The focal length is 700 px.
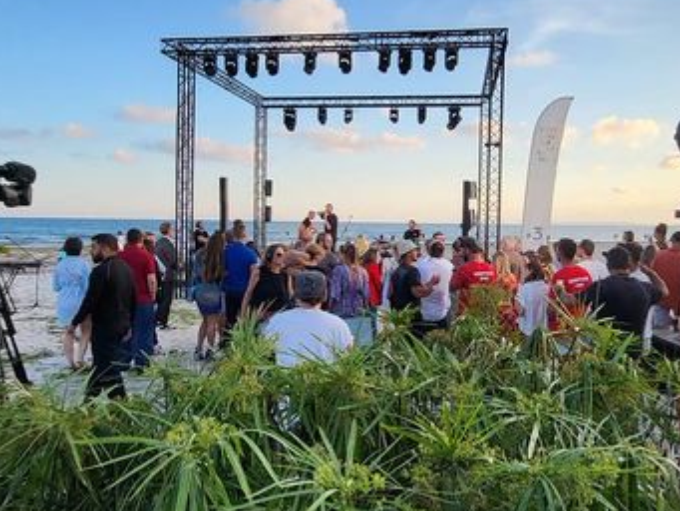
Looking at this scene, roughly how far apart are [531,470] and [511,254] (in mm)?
8887

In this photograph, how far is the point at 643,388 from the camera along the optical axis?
1.59m

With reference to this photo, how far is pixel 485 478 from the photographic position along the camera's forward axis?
1147 mm

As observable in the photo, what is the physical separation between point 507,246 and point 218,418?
9.13 m

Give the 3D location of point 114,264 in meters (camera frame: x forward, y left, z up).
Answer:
(5.65, 1.76, -0.07)

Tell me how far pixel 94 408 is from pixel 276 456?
1.39ft

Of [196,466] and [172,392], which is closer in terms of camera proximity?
[196,466]

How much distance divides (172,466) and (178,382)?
0.45 m

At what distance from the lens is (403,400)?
155cm

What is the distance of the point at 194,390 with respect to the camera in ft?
5.15

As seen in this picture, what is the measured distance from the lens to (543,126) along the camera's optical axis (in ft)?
41.6

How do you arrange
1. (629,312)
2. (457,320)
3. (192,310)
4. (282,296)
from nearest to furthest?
(457,320)
(629,312)
(282,296)
(192,310)

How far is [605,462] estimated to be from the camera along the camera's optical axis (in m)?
1.15

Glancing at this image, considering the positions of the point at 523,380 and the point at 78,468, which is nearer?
the point at 78,468

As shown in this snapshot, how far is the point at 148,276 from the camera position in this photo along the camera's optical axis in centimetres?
717

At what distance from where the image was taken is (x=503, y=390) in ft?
5.57

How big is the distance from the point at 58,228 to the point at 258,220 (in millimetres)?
64843

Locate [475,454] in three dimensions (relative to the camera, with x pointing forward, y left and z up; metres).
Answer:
(1.18, -0.23, -0.34)

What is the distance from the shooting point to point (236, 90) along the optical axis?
17336 millimetres

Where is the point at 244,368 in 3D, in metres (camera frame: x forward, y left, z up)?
(1.60, 0.21, -0.25)

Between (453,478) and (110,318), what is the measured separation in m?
4.83

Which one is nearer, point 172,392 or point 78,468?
point 78,468

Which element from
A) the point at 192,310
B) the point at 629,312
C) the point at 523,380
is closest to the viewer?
the point at 523,380
